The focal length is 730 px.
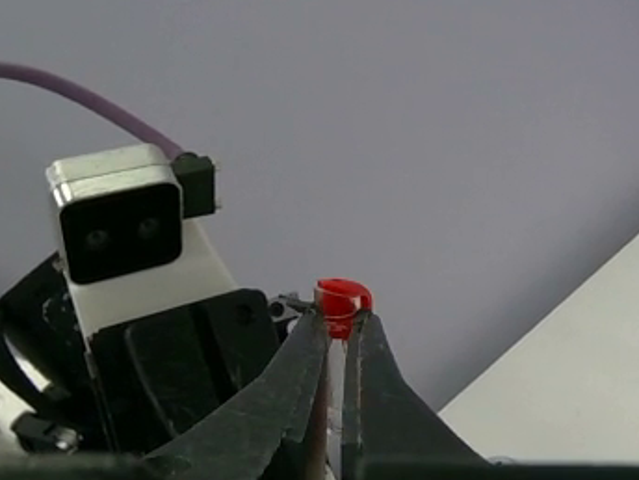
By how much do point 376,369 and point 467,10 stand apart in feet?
2.560

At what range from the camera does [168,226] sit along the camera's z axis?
26.5cm

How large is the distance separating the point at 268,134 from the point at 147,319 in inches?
21.68

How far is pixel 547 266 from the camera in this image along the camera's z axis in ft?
2.846

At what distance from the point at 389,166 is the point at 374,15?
0.165 metres

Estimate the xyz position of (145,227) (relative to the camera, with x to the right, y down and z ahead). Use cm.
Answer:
(-6.1, -0.4, 26.3)

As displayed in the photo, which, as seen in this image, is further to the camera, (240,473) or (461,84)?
(461,84)

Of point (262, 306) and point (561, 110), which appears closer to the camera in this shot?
point (262, 306)

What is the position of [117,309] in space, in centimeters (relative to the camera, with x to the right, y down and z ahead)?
(-7.2, 2.5, 26.6)

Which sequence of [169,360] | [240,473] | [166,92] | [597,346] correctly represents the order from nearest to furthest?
1. [240,473]
2. [169,360]
3. [597,346]
4. [166,92]

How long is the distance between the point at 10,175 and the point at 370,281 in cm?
38.5

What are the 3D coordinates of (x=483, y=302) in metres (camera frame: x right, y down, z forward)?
(0.195, 0.074, 0.853)

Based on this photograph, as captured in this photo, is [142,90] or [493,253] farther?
[493,253]

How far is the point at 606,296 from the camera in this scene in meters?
0.772

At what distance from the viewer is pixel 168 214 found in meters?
0.262

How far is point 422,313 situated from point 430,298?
0.063ft

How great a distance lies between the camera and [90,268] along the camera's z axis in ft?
0.864

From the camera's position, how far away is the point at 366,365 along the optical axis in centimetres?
11.1

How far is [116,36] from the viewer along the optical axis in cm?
74.0

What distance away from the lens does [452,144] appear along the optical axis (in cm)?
82.9

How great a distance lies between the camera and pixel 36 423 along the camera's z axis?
1.299ft

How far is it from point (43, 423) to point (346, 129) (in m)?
0.495

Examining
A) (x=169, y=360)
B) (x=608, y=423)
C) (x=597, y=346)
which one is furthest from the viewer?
(x=597, y=346)
